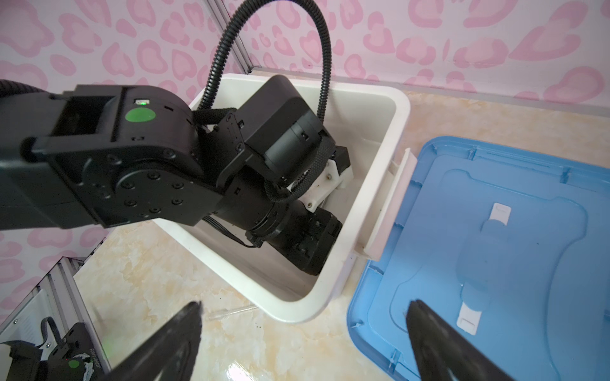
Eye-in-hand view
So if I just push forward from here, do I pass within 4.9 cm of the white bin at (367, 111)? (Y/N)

N.

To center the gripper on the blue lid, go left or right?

Right.

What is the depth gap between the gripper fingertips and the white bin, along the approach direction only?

About 20.6 cm.

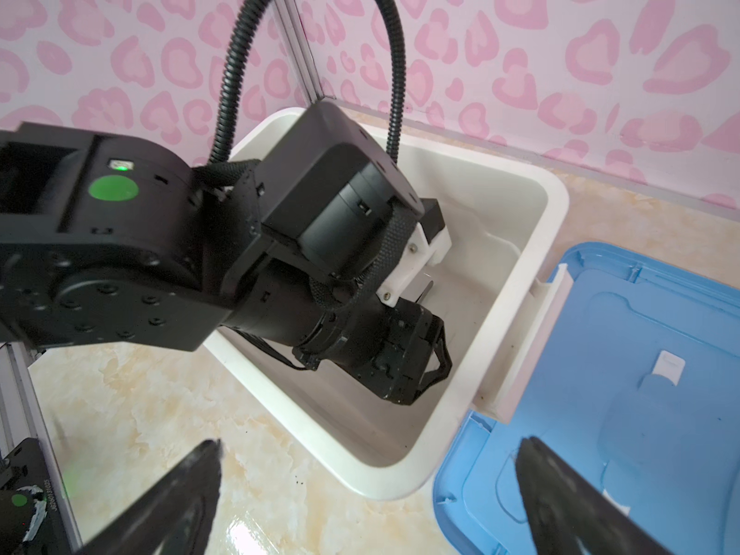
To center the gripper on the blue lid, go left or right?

Right.

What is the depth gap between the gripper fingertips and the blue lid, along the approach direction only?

About 11.1 cm.

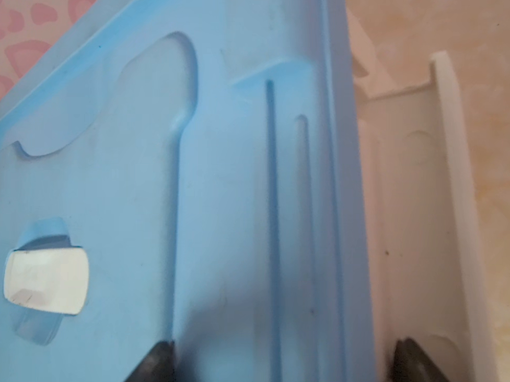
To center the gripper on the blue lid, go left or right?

Left.

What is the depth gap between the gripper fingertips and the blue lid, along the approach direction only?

About 4.1 cm.

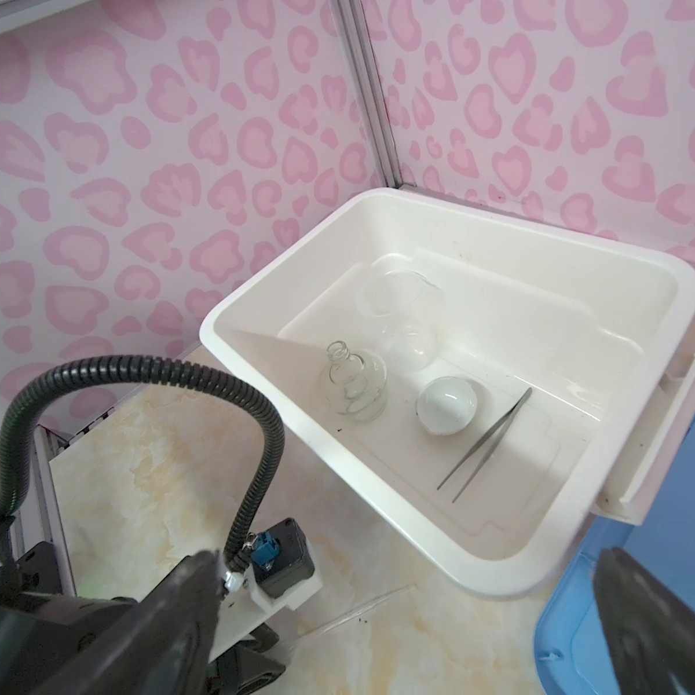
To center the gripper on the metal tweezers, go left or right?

Right.

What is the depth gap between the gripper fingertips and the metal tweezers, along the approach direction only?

About 26.0 cm.

